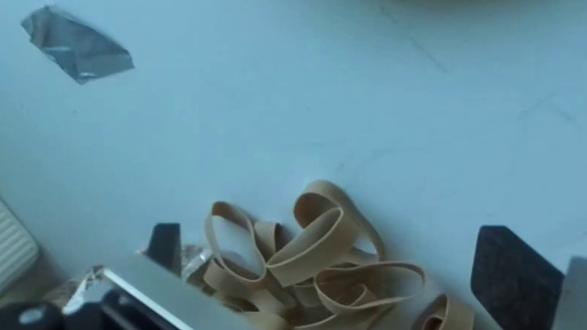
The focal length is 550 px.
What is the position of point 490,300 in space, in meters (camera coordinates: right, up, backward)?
(0.054, -0.038, -0.160)

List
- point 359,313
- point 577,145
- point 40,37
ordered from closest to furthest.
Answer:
point 577,145 → point 359,313 → point 40,37

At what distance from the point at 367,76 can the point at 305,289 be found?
113 millimetres

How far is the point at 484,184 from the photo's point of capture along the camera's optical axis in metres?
0.253

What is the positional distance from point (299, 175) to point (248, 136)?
3.4 cm

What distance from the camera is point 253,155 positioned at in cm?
29.2

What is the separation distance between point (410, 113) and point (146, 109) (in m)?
0.146

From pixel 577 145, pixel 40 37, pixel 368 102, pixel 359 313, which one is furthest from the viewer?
pixel 40 37

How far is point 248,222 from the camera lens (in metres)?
0.307

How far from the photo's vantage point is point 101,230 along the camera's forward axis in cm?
37.0

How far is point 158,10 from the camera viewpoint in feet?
0.903

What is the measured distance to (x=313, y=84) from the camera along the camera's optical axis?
0.262m

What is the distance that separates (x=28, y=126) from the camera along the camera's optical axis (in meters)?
0.352

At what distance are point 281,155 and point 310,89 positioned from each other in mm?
41

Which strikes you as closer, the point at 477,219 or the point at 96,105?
the point at 477,219

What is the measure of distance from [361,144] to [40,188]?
0.242 metres

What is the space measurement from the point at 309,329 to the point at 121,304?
20.1 centimetres

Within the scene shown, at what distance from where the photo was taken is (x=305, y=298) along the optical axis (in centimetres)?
29.0

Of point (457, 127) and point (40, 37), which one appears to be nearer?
point (457, 127)

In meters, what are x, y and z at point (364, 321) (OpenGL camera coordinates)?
(0.035, -0.080, -0.288)

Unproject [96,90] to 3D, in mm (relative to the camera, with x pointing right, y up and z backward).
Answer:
(-117, 45, -315)

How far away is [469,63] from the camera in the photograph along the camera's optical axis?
0.233m

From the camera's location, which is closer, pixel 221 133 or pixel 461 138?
pixel 461 138
